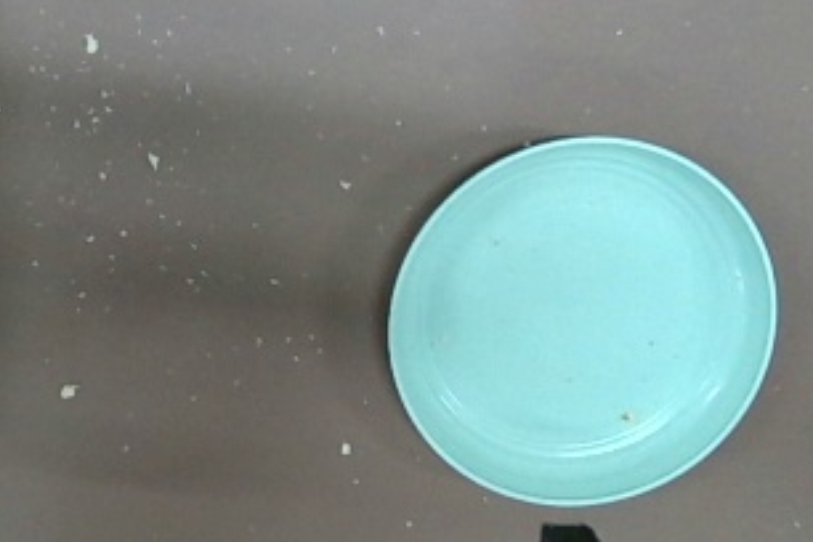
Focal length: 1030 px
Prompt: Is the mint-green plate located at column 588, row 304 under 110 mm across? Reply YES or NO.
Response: NO

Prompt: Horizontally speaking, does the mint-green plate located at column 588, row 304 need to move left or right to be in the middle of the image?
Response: left

